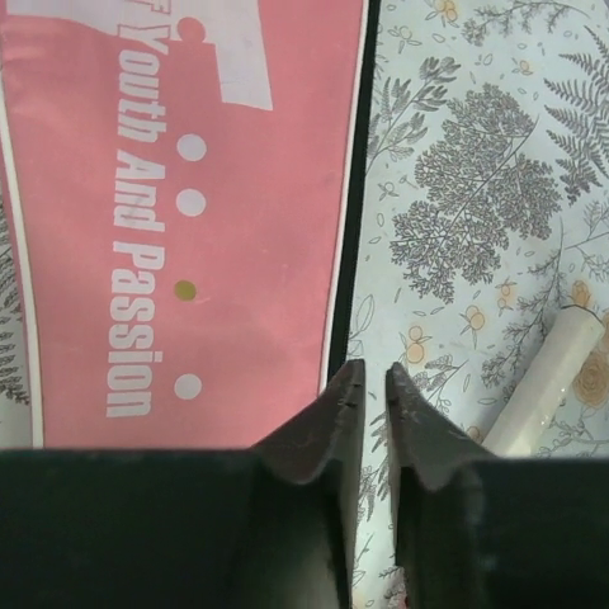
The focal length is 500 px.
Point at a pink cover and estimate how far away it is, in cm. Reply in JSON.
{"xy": [176, 146], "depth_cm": 20.4}
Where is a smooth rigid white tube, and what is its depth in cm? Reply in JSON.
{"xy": [576, 333], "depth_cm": 29.8}
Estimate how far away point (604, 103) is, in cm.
37.2
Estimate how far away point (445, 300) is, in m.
0.285
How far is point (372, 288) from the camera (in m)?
0.263
